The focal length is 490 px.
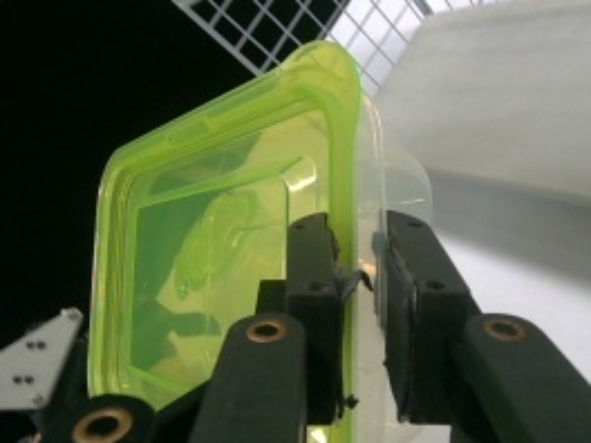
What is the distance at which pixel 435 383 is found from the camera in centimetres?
7.8

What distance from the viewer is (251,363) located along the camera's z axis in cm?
6.5

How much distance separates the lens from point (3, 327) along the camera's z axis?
1.125m

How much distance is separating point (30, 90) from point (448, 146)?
99.2 centimetres

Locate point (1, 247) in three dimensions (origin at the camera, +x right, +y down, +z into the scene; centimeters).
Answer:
(-64.6, 5.7, 108.6)

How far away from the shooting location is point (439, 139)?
1.122ft

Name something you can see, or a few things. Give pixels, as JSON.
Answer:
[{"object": "lidded container", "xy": [209, 249]}]

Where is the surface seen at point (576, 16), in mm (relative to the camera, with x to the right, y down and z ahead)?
(180, -131, 304)

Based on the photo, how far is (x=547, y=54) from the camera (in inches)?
12.07

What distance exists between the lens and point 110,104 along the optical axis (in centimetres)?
111.0

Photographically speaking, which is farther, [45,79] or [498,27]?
[45,79]

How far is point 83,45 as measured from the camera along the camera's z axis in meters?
1.057

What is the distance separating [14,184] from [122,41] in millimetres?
389

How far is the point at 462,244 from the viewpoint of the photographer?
0.301 m

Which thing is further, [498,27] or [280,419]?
[498,27]

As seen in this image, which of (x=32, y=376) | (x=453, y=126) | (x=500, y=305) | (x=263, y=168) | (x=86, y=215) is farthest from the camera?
(x=86, y=215)

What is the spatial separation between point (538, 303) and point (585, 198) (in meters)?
0.059

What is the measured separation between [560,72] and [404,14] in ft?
0.782
